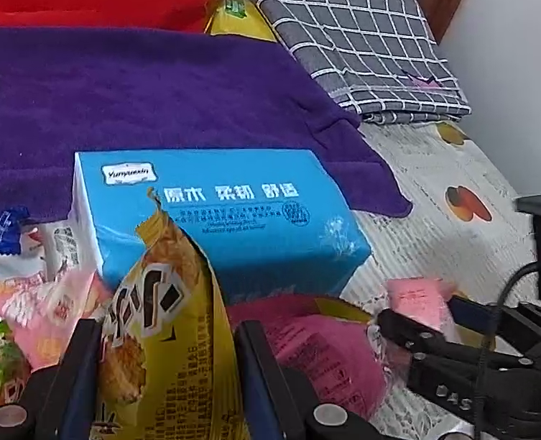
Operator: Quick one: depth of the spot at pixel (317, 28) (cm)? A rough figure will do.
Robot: 50 cm
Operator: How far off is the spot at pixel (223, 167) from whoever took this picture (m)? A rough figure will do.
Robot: 0.24 m
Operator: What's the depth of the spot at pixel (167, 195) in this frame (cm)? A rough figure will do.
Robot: 21 cm
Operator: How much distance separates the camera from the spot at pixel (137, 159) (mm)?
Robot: 224 mm
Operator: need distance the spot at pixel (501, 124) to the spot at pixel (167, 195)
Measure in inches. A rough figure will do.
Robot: 26 in
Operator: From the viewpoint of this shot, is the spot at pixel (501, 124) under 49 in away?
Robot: yes
